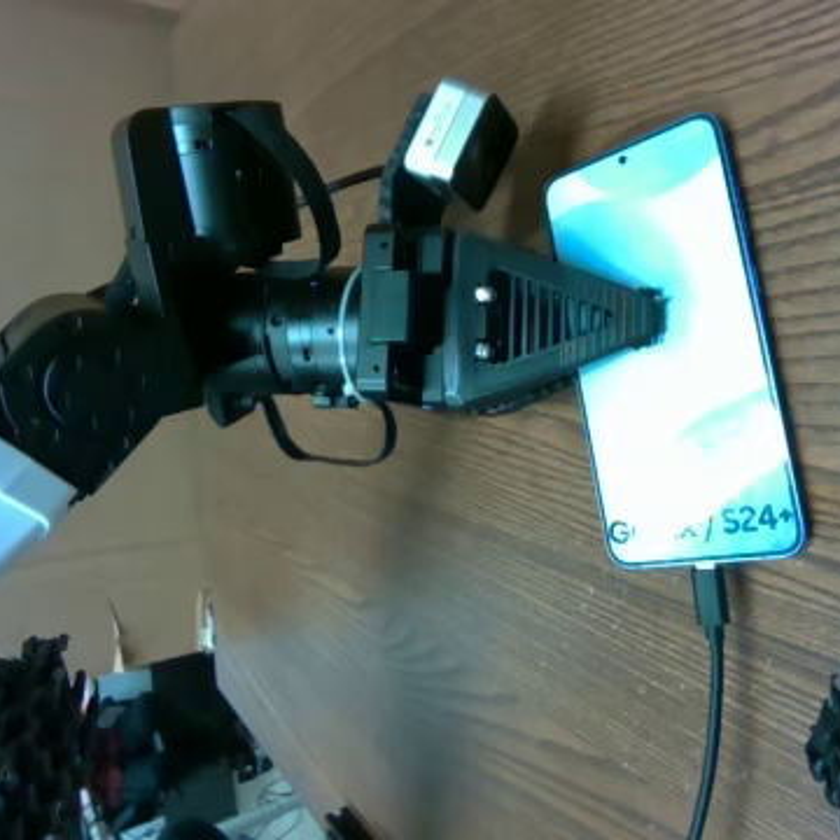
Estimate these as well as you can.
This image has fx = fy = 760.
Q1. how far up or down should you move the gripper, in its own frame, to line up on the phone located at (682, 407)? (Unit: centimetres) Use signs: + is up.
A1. -4.5

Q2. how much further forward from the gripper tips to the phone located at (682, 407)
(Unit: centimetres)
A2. 19.3

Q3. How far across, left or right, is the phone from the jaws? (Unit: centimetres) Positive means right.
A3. +7.9

